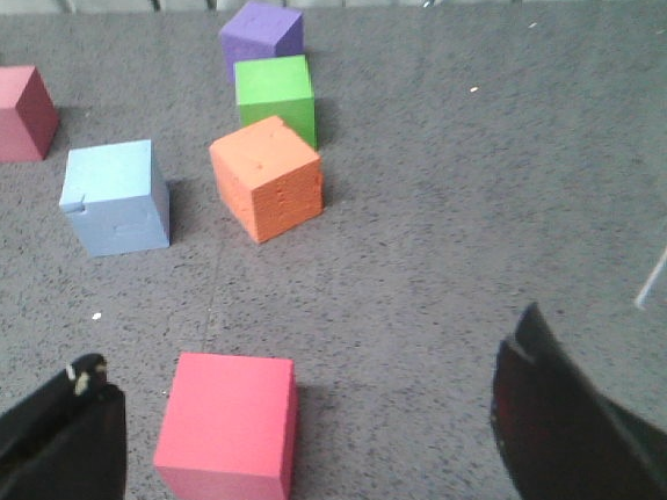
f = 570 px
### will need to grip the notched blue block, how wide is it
Just about 3.3 inches.

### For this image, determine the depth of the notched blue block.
The notched blue block sits about 15.8 inches away.

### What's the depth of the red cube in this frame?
Around 11.3 inches.

